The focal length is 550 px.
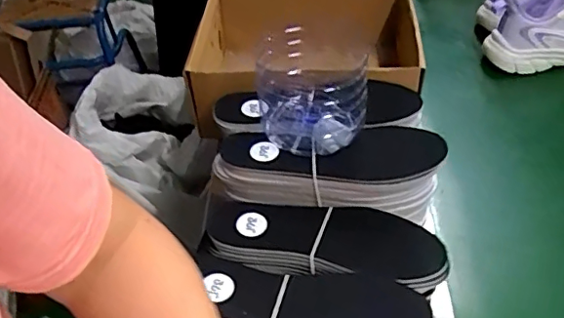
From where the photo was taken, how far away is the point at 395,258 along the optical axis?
1.554 ft

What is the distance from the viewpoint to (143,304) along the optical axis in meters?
0.328

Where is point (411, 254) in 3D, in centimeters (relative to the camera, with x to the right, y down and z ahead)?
(11.1, 8.2, 47.4)

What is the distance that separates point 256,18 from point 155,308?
0.527 metres

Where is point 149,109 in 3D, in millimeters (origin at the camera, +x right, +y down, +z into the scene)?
(-344, -128, 1433)

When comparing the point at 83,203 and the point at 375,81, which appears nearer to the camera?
the point at 83,203

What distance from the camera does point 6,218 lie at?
24.7 cm

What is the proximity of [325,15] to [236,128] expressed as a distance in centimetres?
28.3

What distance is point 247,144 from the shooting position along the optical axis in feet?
1.762

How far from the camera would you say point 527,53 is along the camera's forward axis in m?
0.771

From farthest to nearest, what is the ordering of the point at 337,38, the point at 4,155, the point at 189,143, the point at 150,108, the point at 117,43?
the point at 117,43, the point at 150,108, the point at 189,143, the point at 337,38, the point at 4,155

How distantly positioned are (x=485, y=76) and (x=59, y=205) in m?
0.695

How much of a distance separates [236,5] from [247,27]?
0.113 ft

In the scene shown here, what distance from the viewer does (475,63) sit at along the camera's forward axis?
0.833 m

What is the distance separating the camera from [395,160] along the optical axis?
520 millimetres

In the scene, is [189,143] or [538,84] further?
[189,143]

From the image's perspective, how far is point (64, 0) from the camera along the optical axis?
1.483 metres

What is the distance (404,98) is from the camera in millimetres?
573

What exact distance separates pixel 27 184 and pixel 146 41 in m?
1.578

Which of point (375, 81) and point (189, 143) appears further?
point (189, 143)

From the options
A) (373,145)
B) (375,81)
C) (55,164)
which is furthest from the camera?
(375,81)

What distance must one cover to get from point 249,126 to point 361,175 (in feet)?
0.411

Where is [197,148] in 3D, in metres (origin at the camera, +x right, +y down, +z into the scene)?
(-0.198, -0.024, 1.292)
